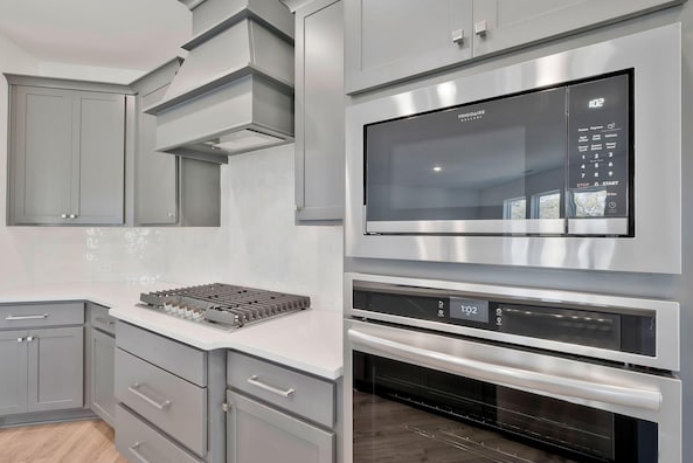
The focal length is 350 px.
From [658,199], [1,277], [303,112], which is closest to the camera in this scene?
[658,199]

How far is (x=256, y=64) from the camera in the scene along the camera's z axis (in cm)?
164

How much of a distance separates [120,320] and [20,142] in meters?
1.86

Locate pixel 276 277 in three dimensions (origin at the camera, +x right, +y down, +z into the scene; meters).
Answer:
(-0.45, 0.30, 2.27)

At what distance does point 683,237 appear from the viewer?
590 millimetres

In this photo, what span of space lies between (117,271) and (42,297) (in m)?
0.70

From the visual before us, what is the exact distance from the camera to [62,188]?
2.71 metres

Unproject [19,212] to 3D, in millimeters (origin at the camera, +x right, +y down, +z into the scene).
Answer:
(-2455, -145, 2658)

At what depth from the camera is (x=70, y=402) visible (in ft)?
8.10

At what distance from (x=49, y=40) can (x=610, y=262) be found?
376 centimetres

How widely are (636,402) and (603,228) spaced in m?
0.31

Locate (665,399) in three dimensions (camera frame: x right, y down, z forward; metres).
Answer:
(0.56, 0.29, 0.60)

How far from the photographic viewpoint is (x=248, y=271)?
96.0 inches

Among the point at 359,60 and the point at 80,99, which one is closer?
the point at 359,60

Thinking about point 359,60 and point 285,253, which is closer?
point 359,60

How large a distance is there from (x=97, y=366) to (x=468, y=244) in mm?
2691

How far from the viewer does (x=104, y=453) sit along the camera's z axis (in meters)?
2.21

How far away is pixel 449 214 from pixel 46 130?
322cm

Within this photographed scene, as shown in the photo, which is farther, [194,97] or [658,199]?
[194,97]

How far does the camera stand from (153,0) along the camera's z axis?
2194mm

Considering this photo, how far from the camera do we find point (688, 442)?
60cm

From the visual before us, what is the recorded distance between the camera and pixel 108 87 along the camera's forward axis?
2720mm

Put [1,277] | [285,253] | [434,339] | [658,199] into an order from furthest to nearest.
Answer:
[1,277]
[285,253]
[434,339]
[658,199]
